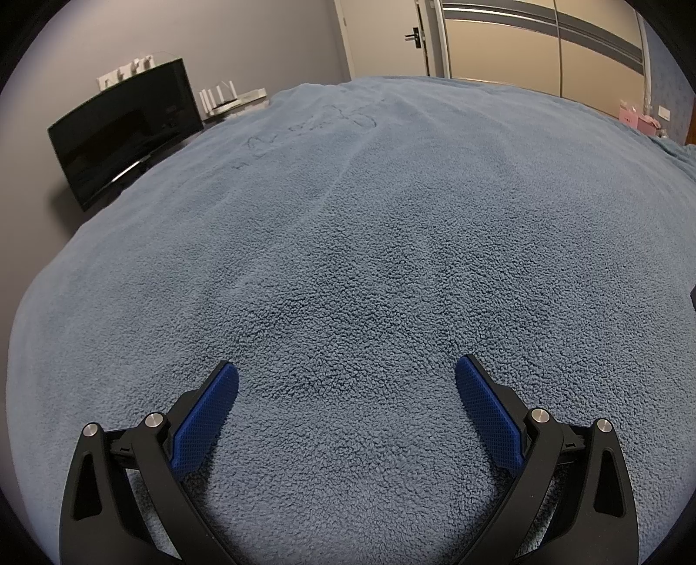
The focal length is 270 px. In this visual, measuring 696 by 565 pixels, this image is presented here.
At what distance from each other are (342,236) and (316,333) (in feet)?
0.203

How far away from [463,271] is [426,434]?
75 millimetres

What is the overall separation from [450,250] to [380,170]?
0.110m

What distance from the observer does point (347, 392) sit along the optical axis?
8.8cm

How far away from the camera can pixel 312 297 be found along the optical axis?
0.119 m

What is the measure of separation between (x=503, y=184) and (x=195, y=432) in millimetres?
230

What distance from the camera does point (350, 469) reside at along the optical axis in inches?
2.77

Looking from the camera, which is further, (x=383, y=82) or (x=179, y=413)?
(x=383, y=82)

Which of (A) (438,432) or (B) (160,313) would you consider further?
(B) (160,313)

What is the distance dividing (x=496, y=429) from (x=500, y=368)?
0.026 meters

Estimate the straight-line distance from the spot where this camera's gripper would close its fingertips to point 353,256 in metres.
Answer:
0.051

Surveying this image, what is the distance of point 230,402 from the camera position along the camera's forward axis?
8.8 centimetres

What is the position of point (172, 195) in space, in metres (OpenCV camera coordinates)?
(-0.209, -0.112, 0.258)

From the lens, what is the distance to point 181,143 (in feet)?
3.359

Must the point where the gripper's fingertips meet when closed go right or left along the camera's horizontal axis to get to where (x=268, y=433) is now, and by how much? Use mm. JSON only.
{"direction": "left", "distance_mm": 27}

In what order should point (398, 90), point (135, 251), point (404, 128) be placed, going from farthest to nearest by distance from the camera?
point (398, 90) → point (404, 128) → point (135, 251)

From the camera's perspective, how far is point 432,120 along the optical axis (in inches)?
12.35

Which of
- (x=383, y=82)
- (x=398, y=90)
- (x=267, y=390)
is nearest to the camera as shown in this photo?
(x=267, y=390)

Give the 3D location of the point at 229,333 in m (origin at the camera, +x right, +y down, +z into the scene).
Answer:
(-0.053, 0.020, 0.112)

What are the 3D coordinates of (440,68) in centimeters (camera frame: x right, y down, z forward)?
(81.6, -192.2, 165.3)

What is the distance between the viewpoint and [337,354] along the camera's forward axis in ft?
0.324

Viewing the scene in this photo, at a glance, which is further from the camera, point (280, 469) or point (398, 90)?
point (398, 90)

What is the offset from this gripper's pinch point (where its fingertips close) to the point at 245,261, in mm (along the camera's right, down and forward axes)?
(-58, -50, 15)

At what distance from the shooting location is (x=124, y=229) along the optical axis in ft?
0.756

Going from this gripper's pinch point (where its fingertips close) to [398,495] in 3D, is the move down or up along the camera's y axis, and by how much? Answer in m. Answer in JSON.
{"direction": "down", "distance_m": 0.028}

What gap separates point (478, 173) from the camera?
182 millimetres

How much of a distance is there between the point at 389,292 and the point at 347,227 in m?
0.055
